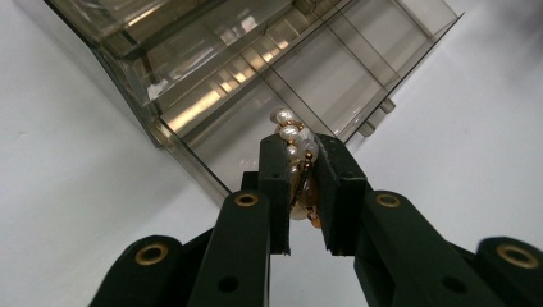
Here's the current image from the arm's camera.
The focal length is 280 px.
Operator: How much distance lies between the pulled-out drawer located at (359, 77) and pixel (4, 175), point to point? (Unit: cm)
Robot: Approx. 22.6 cm
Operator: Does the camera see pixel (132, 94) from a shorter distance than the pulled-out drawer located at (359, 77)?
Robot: Yes
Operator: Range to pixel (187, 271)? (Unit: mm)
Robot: Approx. 65 mm
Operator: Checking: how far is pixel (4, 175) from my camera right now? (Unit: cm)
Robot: Approx. 14.5 cm
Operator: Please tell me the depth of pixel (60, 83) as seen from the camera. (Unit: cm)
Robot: Approx. 16.2 cm
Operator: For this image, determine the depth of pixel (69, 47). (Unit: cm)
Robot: Approx. 16.7 cm
